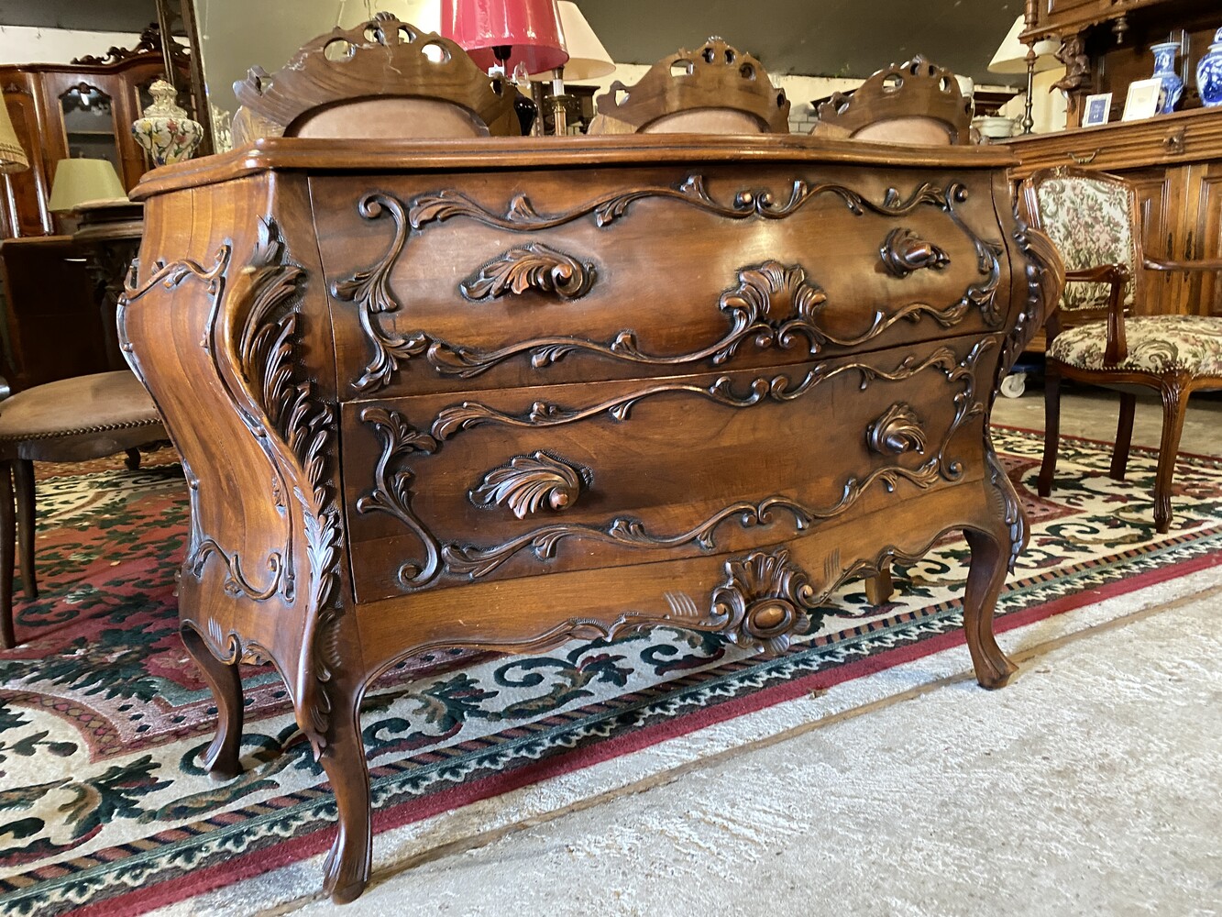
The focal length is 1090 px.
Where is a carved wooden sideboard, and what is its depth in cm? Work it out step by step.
Pixel: (567, 399)
Opposite edges: (179, 443), (1037, 325)
Span in pixels = √((1037 − 179)² + (443 − 325)²) = 866 px
Real span ≈ 115.2 cm
Distance from the camera = focal length × real span ÷ span in pixels = 1090 × 115.2 ÷ 866 = 145.0 cm
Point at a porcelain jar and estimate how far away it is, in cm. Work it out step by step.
Pixel: (166, 127)
Opposite edges: (153, 83), (176, 161)
Span in pixels = √((176 − 153)² + (161 − 83)²) = 81 px
Real span ≈ 22.7 cm
Distance from the camera = focal length × real span ÷ span in pixels = 1090 × 22.7 ÷ 81 = 305.5 cm
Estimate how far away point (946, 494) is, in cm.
174.4
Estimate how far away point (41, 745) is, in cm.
183.2
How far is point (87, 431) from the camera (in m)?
2.212
